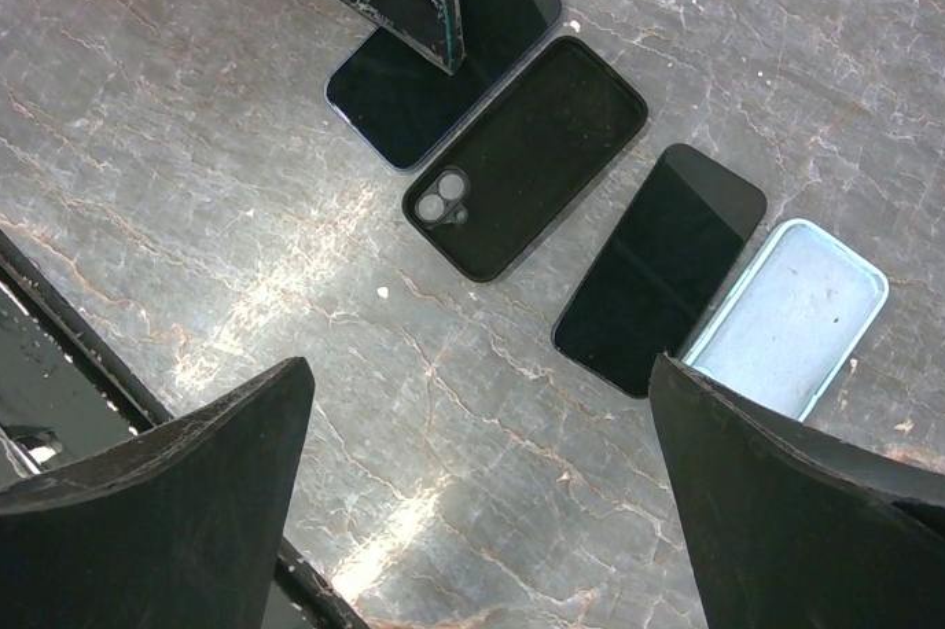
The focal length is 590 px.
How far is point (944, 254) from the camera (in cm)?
35.4
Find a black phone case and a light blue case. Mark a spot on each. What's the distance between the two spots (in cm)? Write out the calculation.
Black phone case: at (565, 116), depth ≈ 36.3 cm
Light blue case: at (800, 308), depth ≈ 35.3 cm
Gap across the image ≈ 18.3 cm
Depth gap = 36.3 - 35.3 = 1.0 cm
Total distance = √(gap across the image² + depth gap²) = √(18.3² + 1.0²) = 18.3 cm
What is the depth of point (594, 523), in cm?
35.8
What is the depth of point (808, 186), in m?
0.359
